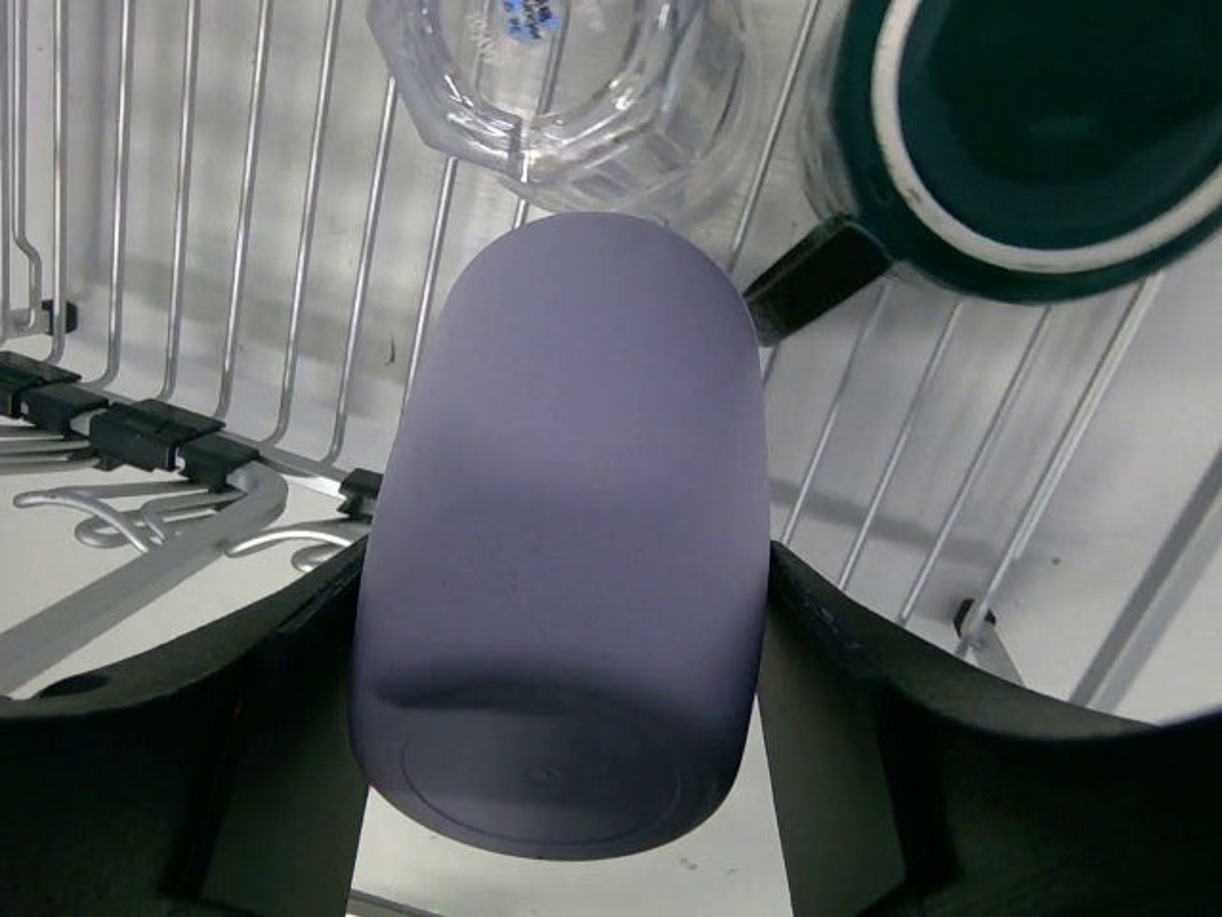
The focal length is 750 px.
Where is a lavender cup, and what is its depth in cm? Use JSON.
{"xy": [564, 575], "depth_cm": 9.6}
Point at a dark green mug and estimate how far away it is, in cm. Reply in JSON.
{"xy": [1032, 134], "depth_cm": 13.5}
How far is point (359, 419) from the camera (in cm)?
32.3
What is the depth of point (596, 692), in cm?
9.2
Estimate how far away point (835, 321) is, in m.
0.276
